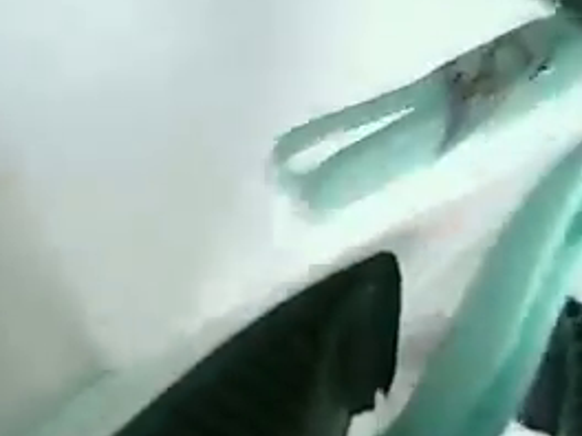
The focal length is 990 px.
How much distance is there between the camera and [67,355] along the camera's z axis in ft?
0.967

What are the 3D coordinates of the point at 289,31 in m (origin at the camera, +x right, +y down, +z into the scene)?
(-0.001, -0.070, 0.374)

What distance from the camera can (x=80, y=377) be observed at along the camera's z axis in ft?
0.970

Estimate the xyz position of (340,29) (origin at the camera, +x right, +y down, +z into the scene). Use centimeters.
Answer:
(1.9, -7.4, 39.1)

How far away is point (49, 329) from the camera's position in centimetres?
29.3

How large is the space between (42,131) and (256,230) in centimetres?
7.6

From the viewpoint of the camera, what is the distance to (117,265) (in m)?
0.310

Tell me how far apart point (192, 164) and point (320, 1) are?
0.315ft

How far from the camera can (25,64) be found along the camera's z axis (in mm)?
308

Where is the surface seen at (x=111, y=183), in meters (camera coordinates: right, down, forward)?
(-0.053, -0.011, 0.314)

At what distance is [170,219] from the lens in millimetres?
324

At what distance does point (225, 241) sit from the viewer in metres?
0.335

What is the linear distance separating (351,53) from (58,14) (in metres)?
0.118

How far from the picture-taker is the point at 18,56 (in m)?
0.307

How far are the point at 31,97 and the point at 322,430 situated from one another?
222 mm

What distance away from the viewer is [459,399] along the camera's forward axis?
0.376 ft
